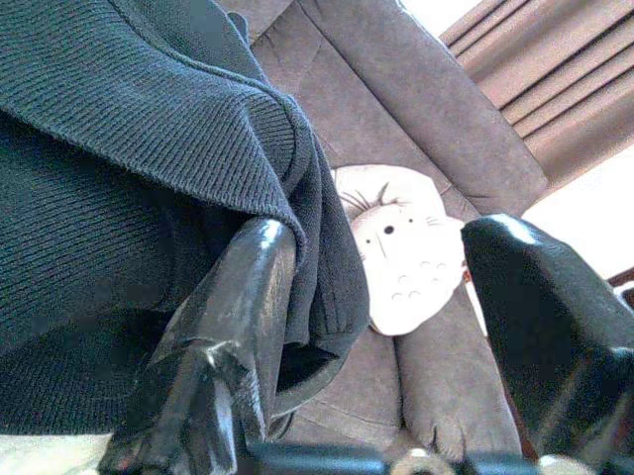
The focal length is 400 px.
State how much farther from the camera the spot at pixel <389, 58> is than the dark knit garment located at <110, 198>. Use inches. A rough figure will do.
roughly 31 inches
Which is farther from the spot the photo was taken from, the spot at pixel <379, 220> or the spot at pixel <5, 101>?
the spot at pixel <379, 220>
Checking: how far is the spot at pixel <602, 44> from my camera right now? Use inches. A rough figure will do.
roughly 41 inches
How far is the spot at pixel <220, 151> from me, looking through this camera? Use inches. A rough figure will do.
roughly 4 inches
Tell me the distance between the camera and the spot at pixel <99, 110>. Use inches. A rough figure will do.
roughly 3 inches
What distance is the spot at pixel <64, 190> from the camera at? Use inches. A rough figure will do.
roughly 3 inches
